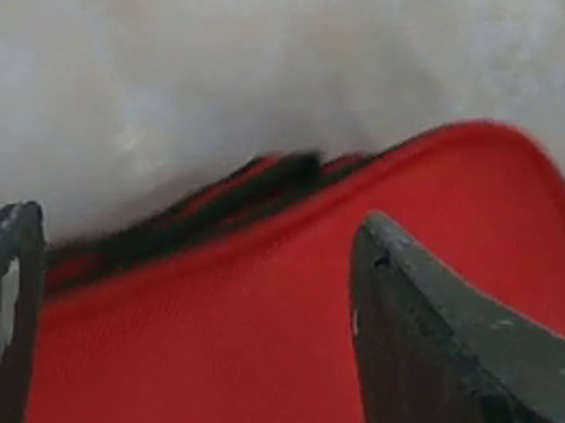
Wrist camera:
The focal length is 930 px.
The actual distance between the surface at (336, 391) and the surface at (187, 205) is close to 10.9cm.
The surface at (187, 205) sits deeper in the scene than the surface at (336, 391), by 7.9cm.
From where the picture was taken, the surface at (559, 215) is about 32.4cm away.
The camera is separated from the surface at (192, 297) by 25.8cm.
